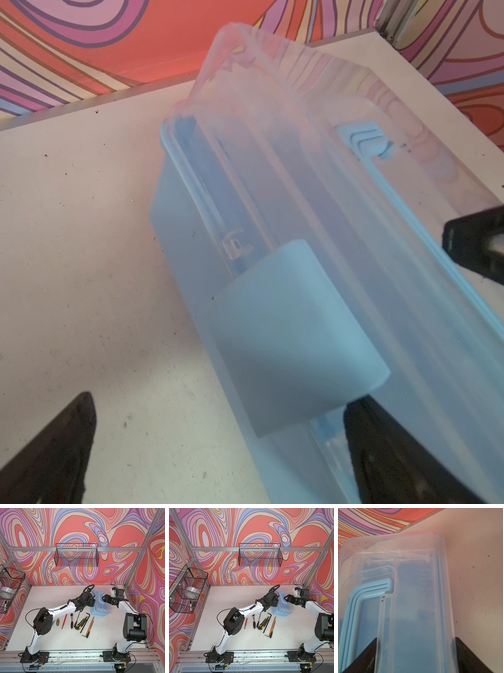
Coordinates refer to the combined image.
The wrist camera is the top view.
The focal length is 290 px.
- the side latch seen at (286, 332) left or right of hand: Right
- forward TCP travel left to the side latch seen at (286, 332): 1 centimeter
